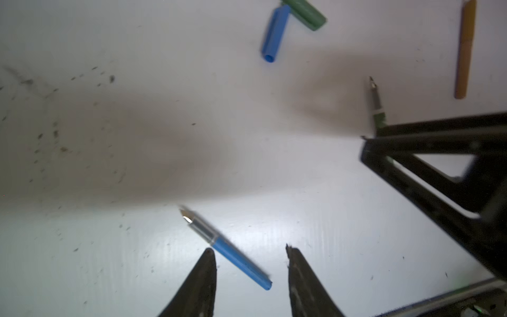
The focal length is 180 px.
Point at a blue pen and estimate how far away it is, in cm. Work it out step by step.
Location: (210, 234)
Edge pixels: (180, 208), (270, 288)
Size in pixels = √((270 − 180)² + (288 − 208)²) = 120 px
True size ≈ 12.7 cm
Distance from the camera = focal length × true size ÷ size in pixels = 180 × 12.7 ÷ 120 = 19.1 cm
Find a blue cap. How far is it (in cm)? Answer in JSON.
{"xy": [280, 14], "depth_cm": 18.8}
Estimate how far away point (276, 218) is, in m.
0.199
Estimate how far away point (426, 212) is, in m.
0.093
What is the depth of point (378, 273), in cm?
23.6
